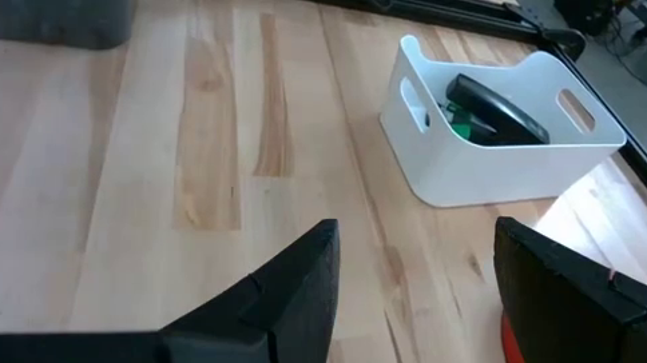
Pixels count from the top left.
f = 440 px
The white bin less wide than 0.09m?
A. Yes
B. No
B. No
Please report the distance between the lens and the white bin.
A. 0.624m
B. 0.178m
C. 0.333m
C. 0.333m
